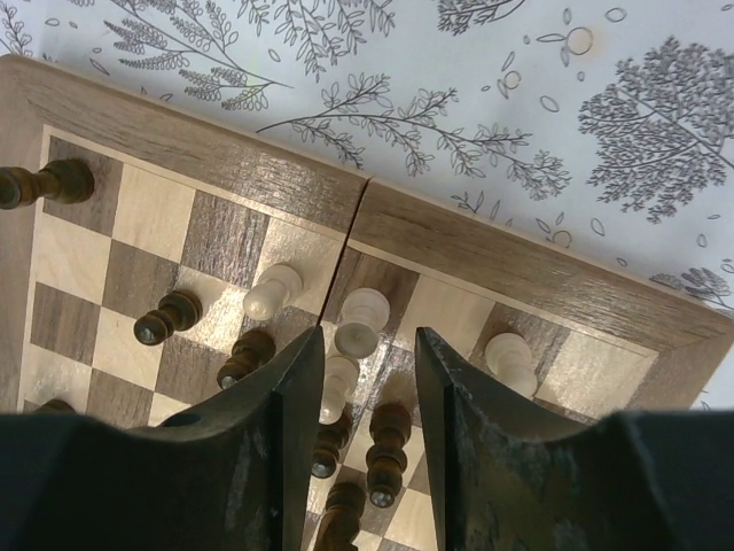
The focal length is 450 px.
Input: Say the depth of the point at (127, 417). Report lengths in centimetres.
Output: 20.1
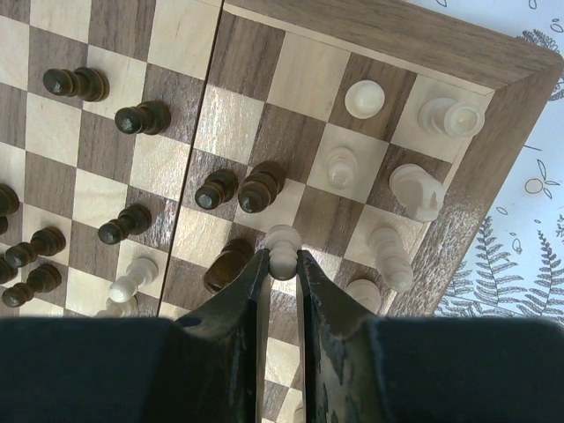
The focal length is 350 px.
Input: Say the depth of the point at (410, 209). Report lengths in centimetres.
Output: 13.3
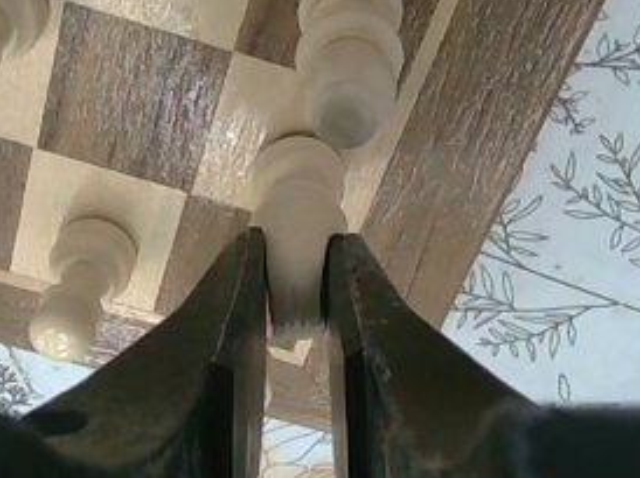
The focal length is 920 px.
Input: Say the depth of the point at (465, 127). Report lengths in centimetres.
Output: 16.3
